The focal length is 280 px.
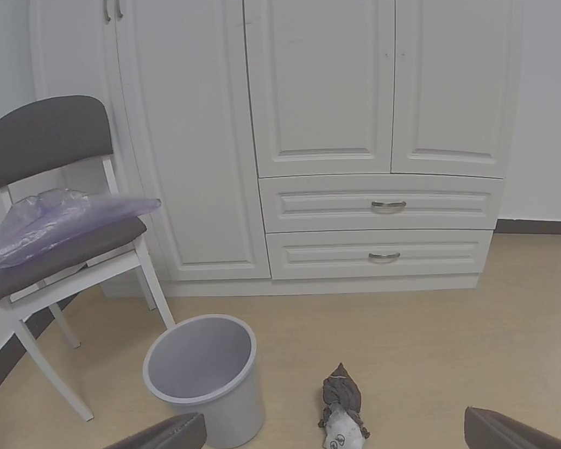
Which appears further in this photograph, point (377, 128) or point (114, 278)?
point (114, 278)

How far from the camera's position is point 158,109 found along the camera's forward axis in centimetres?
82.8

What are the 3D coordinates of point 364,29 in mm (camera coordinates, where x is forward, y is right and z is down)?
(671, 200, -530)

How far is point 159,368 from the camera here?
0.523 metres

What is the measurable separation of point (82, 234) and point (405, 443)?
0.857m

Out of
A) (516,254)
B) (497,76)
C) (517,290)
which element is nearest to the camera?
(497,76)

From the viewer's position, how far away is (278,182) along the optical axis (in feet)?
2.845

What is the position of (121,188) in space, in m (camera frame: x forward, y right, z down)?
(0.941, -0.552, -0.138)

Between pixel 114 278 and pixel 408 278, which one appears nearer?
pixel 408 278

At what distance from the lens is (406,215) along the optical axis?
2.764 ft

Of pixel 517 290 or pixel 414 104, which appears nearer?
pixel 414 104

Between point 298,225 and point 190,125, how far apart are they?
451 mm

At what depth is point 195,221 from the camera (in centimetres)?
95.7

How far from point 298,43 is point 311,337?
2.768ft

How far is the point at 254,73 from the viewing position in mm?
757

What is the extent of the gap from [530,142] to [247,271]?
5.099 feet

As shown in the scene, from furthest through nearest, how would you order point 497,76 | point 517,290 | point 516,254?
point 516,254 → point 517,290 → point 497,76

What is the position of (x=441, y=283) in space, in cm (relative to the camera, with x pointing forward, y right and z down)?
(91.7, 59.6, 20.6)

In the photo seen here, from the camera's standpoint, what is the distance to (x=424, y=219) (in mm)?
839

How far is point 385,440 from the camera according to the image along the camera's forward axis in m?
0.470

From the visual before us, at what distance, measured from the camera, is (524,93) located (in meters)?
1.054

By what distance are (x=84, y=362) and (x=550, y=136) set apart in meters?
2.334

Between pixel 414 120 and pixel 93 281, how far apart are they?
2.993 feet
